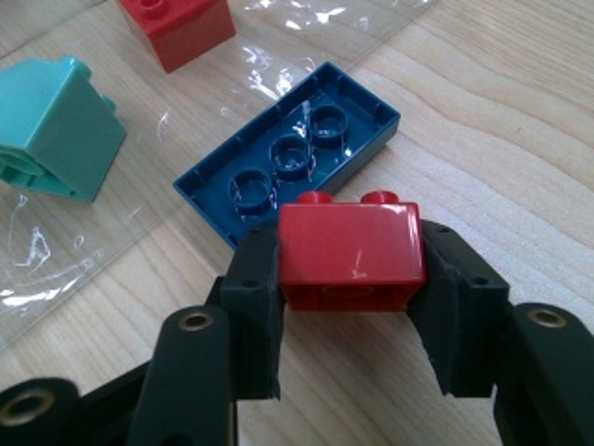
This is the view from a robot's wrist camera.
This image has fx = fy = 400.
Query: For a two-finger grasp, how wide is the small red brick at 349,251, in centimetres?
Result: Something like 2.7 cm.
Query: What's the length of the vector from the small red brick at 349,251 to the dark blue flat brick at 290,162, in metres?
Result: Around 0.054 m, point to point.
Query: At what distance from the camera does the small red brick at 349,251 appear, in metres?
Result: About 0.077 m.
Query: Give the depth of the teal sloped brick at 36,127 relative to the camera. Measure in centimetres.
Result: 10.5 cm or so.
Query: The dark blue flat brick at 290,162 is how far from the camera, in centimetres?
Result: Roughly 12.4 cm.
